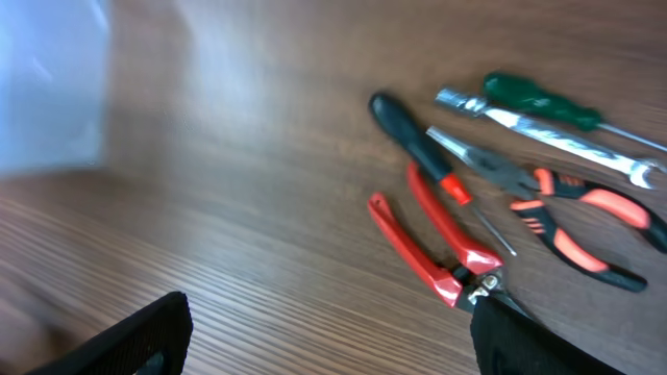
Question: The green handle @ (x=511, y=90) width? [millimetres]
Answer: 16 mm

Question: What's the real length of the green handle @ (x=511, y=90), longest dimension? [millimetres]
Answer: It's 75 mm long.

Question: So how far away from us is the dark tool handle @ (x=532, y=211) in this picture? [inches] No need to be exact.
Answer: About 9 in from the camera.

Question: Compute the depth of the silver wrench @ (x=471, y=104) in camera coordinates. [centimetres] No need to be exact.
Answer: Maybe 23 cm.

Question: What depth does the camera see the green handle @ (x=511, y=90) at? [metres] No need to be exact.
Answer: I'd estimate 0.21 m.

